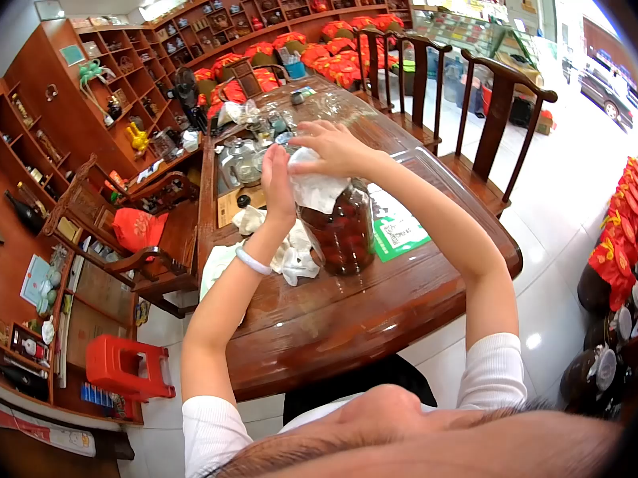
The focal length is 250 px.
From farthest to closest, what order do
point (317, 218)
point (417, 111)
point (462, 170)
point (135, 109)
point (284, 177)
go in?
point (135, 109), point (417, 111), point (462, 170), point (317, 218), point (284, 177)

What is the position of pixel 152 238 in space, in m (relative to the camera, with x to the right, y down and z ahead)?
(-0.930, -0.003, 1.145)

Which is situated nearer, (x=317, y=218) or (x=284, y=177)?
(x=284, y=177)

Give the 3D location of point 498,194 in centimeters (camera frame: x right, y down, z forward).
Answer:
(78.9, -19.3, 84.2)

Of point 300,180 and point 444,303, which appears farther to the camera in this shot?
point 444,303

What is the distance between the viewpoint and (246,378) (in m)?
0.458

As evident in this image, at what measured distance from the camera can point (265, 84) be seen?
1925 mm

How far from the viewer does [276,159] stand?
12.60 inches

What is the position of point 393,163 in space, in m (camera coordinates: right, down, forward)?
(0.097, -0.096, 0.293)

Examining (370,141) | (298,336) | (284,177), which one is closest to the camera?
(284,177)

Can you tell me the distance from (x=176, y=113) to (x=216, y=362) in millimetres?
3562

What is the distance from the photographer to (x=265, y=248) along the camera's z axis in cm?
33.5

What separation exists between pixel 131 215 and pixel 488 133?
1.783 metres

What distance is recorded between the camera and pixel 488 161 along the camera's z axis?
0.821 m

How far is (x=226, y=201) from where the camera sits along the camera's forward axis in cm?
86.7

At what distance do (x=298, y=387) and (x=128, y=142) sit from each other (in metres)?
1.899

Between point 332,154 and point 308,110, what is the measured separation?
0.902 meters

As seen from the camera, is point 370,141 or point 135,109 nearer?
point 370,141

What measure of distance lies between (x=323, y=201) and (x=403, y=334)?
0.339 meters

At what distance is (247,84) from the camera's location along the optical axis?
1.732m

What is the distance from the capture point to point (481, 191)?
90.8cm

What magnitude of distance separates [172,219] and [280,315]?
107.8 centimetres

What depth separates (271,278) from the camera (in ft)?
1.961
